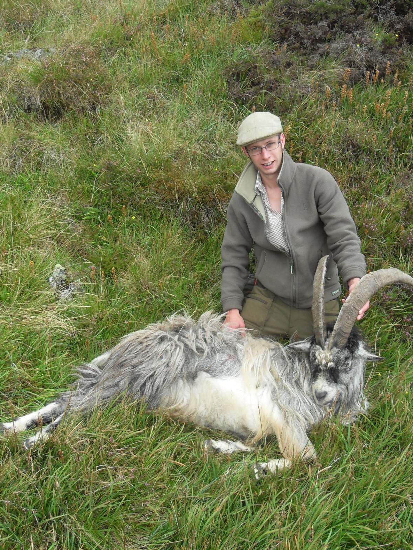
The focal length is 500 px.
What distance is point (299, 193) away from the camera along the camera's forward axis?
3899 mm

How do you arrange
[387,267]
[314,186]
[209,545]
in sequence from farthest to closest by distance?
[387,267] > [314,186] > [209,545]

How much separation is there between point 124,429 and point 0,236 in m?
2.24

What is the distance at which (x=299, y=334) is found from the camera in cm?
419

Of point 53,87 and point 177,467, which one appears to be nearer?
point 177,467

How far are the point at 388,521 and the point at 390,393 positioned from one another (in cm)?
89

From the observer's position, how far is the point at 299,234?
393 centimetres

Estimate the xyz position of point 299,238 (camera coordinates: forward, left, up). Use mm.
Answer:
(3923, -727, 290)

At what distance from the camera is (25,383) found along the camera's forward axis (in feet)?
11.7

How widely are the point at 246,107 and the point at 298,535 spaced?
14.2 feet

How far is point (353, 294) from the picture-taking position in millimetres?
3233

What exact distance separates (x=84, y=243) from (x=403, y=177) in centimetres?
323

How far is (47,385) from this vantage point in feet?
11.8

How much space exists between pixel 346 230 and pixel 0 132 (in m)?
3.88

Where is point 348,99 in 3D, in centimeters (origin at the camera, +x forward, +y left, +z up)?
(550, -157, 195)

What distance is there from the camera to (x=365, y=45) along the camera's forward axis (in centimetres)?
595

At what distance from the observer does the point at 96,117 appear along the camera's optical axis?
566 centimetres

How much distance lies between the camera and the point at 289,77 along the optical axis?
569 cm

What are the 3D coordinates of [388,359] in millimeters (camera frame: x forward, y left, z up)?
(4027, -1458, -677)

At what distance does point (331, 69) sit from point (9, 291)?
14.0ft

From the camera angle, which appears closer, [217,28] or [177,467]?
[177,467]

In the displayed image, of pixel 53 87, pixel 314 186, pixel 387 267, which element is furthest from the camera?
pixel 53 87

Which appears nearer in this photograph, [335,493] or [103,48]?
[335,493]
